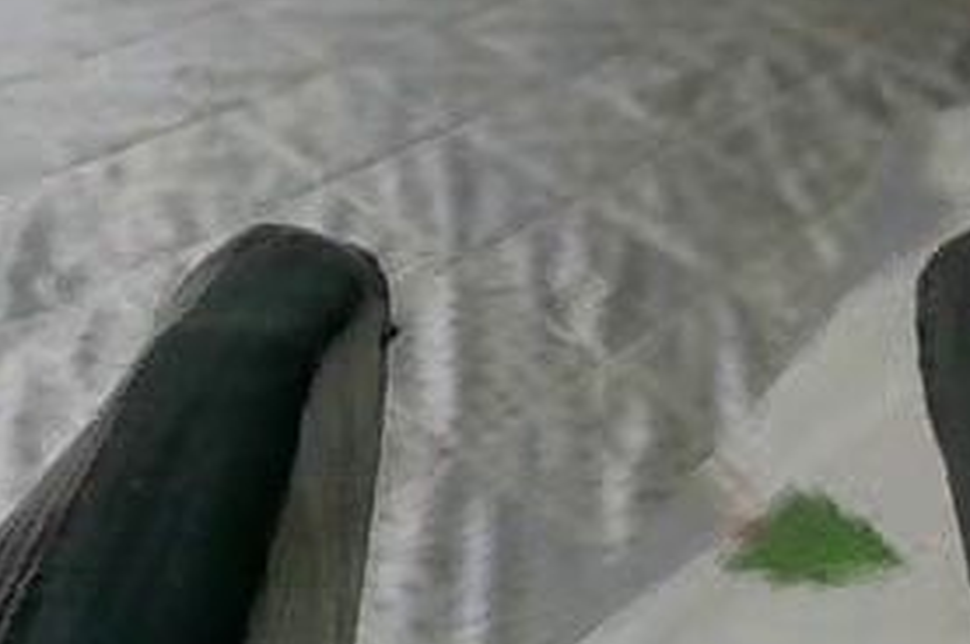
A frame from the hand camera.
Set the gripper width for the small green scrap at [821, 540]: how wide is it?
0.043 m.
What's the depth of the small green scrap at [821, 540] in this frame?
0.421 m.
